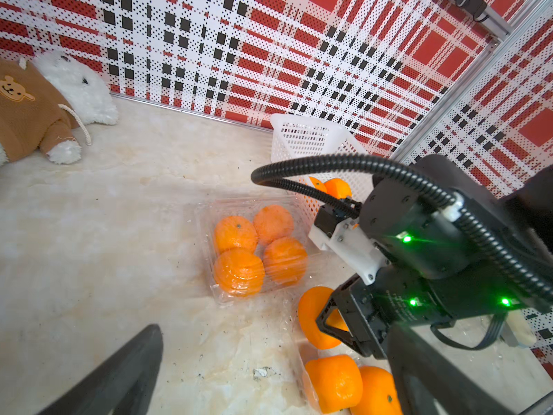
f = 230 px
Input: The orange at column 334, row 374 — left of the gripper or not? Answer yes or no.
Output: No.
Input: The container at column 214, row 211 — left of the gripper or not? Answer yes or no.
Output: Yes.
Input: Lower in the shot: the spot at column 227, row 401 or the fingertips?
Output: The spot at column 227, row 401.
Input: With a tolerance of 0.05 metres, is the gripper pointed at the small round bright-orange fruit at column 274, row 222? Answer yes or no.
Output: No.
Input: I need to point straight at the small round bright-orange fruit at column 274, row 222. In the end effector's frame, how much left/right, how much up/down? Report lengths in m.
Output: 0.001 to the right; 0.116 down
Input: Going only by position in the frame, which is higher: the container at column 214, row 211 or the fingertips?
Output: The container at column 214, row 211.
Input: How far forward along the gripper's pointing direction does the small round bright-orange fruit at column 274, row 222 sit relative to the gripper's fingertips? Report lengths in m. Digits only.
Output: 0.280
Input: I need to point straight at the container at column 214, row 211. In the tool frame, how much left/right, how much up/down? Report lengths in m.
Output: 0.113 to the left; 0.121 down
